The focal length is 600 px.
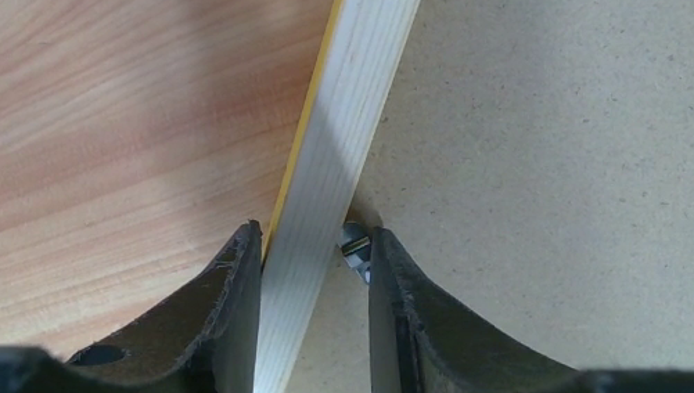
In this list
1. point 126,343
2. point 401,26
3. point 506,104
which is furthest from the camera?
point 506,104

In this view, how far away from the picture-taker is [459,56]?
0.138 metres

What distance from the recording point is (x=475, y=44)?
13.6 cm

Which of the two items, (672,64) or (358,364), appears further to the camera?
(358,364)

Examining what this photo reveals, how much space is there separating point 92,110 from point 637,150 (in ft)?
0.440

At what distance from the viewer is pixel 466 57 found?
0.138 m

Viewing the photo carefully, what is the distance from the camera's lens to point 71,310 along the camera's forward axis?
17.3 centimetres

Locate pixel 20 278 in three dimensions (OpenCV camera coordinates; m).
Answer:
(-0.094, 0.024, 0.167)

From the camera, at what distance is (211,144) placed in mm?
149

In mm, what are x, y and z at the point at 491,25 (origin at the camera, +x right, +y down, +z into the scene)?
(32, -39, 134)

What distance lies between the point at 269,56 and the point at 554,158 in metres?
0.074

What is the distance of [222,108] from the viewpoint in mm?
145

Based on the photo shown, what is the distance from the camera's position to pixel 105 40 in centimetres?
13.5

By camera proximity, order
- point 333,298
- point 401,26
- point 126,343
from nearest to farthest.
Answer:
point 126,343 < point 401,26 < point 333,298

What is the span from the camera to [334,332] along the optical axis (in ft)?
0.574

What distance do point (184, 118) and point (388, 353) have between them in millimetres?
83

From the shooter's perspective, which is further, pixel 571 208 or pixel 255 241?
pixel 571 208

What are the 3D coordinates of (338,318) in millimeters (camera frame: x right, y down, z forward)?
(-3, 35, 172)

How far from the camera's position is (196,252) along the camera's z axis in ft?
0.541

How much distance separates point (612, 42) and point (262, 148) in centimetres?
8.6
